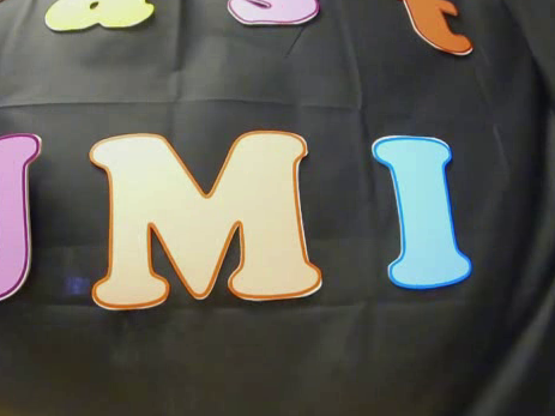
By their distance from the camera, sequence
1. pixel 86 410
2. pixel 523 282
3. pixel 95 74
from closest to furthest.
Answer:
pixel 86 410
pixel 95 74
pixel 523 282

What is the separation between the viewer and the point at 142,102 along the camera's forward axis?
0.618m

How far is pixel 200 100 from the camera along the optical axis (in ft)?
2.109

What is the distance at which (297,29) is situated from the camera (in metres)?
0.723

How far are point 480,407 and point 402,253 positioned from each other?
0.466m

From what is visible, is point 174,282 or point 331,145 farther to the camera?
point 331,145

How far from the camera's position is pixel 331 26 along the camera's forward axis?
2.420 feet

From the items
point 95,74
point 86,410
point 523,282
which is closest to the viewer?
point 86,410

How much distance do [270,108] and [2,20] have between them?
640 millimetres

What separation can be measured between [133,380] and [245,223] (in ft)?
1.144

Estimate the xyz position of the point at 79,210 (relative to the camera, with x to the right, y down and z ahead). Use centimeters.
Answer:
(-31.1, -0.4, 55.2)

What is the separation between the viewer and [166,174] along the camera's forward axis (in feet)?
1.956

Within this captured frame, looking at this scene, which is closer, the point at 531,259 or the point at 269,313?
the point at 269,313

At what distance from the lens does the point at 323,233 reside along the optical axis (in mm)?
648

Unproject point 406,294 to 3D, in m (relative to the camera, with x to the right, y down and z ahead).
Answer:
(0.237, 0.164, 0.646)

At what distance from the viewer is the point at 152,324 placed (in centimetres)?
55.2

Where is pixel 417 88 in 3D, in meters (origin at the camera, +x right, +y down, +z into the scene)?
(0.301, -0.291, 0.740)

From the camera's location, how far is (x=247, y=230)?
616mm

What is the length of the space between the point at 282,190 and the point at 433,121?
1.204 feet

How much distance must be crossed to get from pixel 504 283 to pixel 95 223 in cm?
78.2

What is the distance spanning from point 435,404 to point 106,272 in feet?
2.266

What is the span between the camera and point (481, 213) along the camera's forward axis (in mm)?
697
